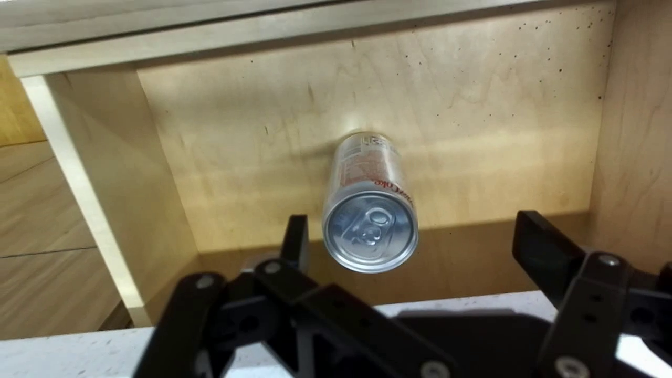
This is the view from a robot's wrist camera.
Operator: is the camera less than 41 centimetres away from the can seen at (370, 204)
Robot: Yes.
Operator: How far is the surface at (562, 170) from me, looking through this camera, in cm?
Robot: 30.5 centimetres.
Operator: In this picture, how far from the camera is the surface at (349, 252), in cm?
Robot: 21.8 centimetres.
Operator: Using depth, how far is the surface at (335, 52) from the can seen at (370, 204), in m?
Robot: 0.126 metres.
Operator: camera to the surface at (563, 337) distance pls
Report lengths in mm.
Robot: 78 millimetres.
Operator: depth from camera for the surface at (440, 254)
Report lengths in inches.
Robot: 13.0 inches.
